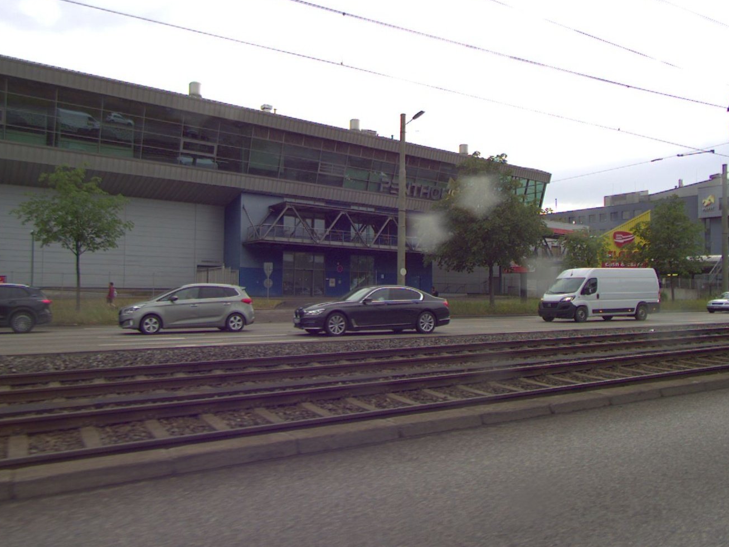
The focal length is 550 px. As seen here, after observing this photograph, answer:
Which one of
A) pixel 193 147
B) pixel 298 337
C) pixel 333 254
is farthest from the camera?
pixel 333 254

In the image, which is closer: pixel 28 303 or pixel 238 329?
pixel 238 329

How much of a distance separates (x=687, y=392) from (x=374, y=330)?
9663 mm

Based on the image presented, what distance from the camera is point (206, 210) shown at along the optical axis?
48.3m

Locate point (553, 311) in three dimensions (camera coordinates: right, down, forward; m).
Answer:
(8.86, 1.75, 26.62)

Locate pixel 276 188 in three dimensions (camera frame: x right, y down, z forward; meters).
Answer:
(-7.84, -7.23, 48.25)

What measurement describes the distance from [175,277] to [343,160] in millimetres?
18619

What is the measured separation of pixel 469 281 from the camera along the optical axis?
228 feet

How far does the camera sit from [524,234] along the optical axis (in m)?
36.3

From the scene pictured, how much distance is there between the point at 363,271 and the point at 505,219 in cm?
2288

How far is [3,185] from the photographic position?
38561 millimetres

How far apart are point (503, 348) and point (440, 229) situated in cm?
2690

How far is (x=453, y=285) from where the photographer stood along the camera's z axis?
63.9m

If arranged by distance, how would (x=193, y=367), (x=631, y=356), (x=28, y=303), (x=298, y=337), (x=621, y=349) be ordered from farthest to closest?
(x=28, y=303) → (x=298, y=337) → (x=621, y=349) → (x=631, y=356) → (x=193, y=367)

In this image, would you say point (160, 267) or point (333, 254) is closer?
point (160, 267)

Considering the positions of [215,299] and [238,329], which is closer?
[238,329]

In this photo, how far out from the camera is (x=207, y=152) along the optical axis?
144 feet

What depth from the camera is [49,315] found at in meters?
18.3

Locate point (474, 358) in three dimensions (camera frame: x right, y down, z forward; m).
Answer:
(2.05, 1.53, 10.45)

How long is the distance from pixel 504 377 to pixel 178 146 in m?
39.1

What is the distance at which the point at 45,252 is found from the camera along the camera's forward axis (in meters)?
40.3

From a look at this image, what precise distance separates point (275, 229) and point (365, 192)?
10.5m

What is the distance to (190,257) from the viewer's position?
47.3 metres
